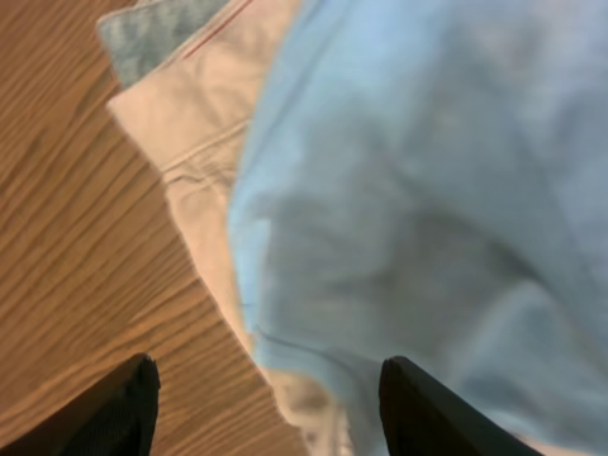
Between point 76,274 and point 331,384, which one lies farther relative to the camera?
point 76,274

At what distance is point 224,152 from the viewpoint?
181 millimetres

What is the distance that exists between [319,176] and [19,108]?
0.182 m

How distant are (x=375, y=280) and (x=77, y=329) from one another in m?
0.194

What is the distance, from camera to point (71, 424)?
5.8 centimetres

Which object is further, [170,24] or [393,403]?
[170,24]

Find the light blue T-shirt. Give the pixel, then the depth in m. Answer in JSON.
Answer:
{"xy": [474, 190], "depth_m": 0.172}

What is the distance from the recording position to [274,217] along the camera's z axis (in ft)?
0.602

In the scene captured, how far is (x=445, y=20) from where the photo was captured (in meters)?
0.165

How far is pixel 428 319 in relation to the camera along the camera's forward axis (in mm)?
188

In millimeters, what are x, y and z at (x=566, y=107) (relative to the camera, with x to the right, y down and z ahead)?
(97, -45, 160)

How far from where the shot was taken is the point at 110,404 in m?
0.066

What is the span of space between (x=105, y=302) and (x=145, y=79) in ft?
0.470

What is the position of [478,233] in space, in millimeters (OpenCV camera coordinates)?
(72, 2, 177)

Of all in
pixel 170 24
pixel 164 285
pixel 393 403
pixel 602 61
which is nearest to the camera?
pixel 393 403

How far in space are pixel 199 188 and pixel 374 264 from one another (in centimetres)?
8.6

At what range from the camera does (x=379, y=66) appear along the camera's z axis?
6.73 inches

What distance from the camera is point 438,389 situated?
0.252ft
